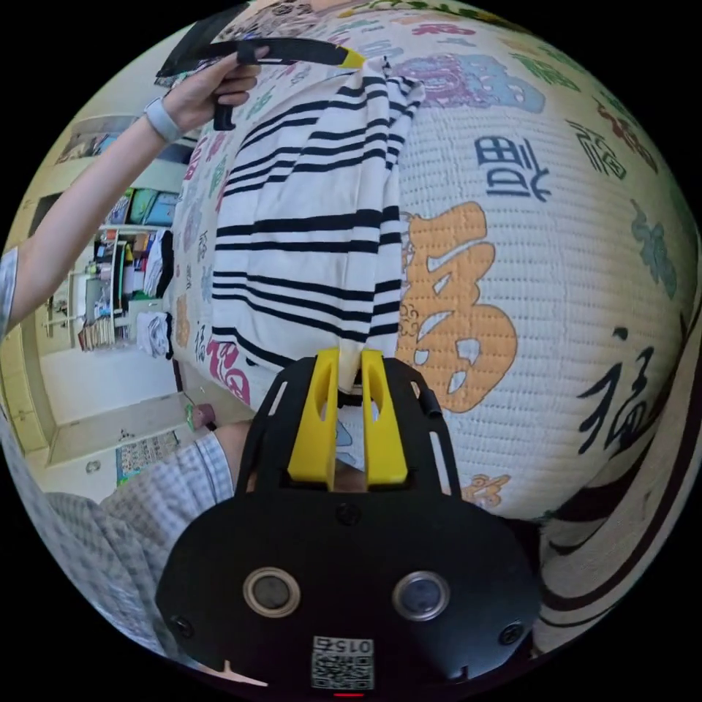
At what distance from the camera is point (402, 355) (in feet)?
0.466

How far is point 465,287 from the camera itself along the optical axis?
0.368 feet

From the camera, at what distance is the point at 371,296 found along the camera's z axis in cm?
13.3

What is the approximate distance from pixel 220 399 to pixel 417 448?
195.8 cm

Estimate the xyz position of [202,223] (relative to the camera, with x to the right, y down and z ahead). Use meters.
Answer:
(-0.315, -0.278, 0.307)

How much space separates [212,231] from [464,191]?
1.278ft

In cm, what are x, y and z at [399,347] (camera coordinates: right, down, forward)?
(3.3, -0.6, 14.2)

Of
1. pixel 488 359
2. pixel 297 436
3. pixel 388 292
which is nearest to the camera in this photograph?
pixel 297 436

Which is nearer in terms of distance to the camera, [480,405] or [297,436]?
[297,436]

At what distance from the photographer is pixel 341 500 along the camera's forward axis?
4.7 centimetres

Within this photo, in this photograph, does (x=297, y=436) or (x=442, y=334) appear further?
(x=442, y=334)

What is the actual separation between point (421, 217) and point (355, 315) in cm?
8.3

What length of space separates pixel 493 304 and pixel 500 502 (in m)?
0.152

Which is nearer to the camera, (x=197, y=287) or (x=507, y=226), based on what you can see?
(x=507, y=226)

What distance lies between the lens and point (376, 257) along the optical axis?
127mm

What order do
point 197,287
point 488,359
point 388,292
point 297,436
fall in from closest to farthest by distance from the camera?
point 297,436, point 488,359, point 388,292, point 197,287

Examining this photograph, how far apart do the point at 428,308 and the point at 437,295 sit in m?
0.010

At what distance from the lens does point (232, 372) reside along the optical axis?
0.277 m

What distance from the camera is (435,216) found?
11.2 centimetres

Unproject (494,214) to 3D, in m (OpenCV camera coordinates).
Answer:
(0.090, -0.089, 0.092)

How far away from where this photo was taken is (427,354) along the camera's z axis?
13.2 cm

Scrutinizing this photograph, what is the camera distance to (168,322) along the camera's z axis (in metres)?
0.517

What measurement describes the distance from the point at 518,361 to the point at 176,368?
3.080 m
